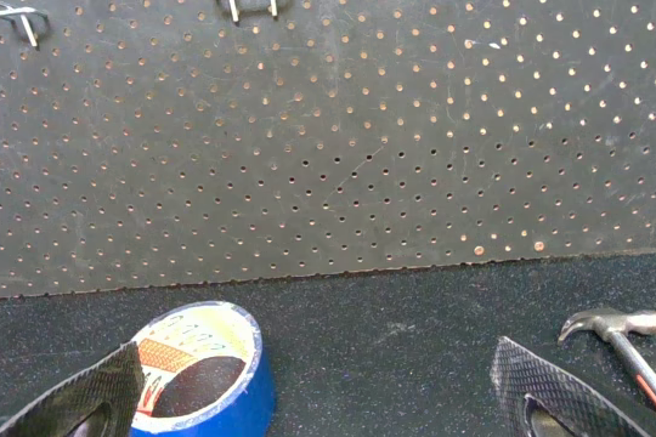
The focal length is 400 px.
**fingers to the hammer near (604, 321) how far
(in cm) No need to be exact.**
About 26cm straight-line.

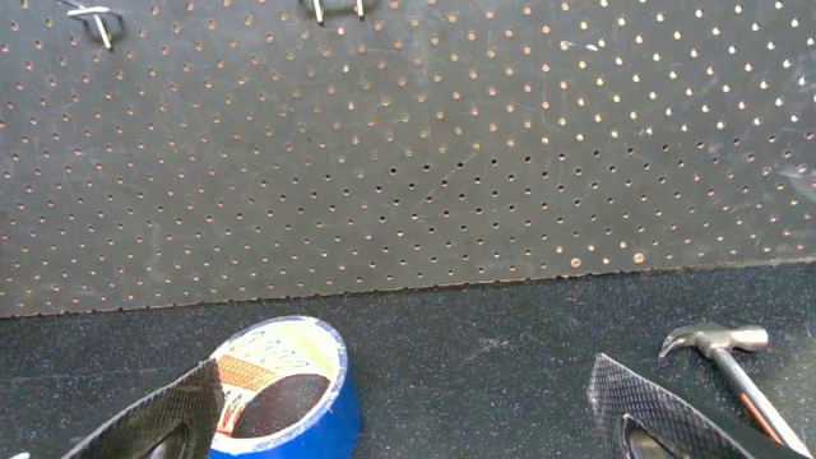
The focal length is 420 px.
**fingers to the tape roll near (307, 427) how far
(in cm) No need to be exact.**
About 12cm straight-line.

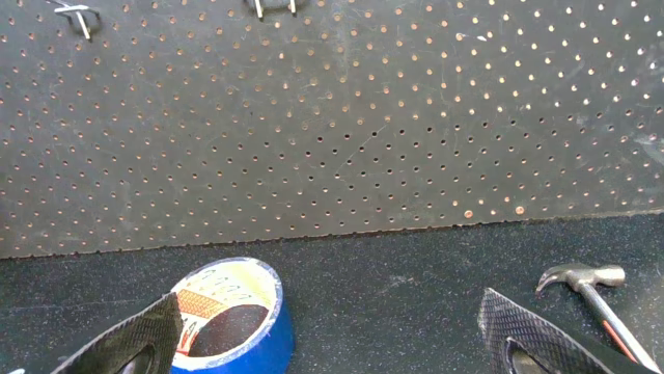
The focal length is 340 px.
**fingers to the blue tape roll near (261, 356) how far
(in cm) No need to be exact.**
About 13cm straight-line.

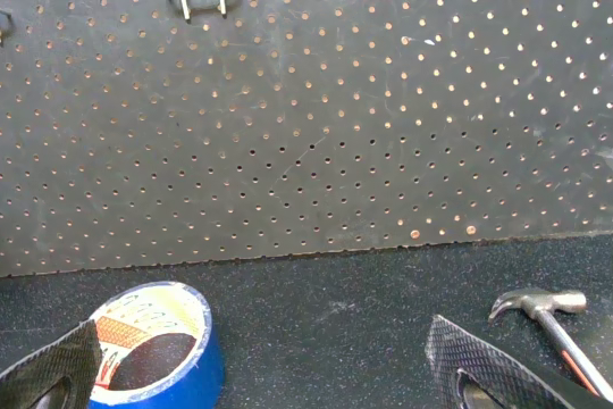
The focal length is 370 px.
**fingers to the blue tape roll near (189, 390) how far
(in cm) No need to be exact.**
About 13cm straight-line.

